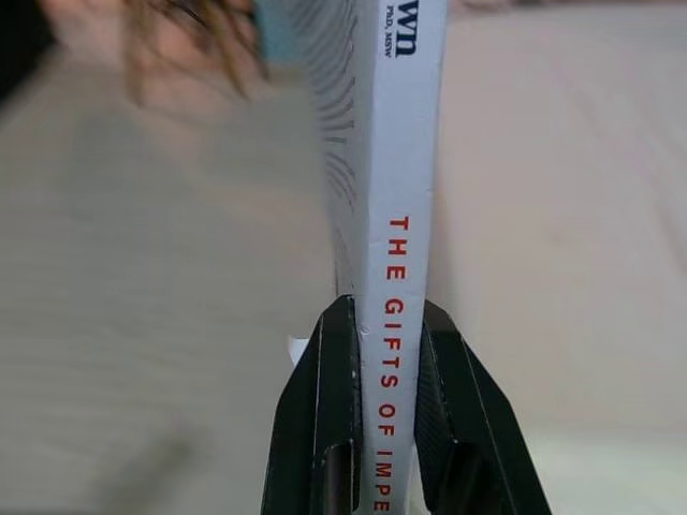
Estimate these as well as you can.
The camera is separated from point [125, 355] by 84.1cm.
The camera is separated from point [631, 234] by 42.3cm.
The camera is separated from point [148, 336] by 85.0cm.
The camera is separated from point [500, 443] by 6.6cm.
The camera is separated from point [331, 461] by 6.4cm.
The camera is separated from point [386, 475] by 8.5cm.
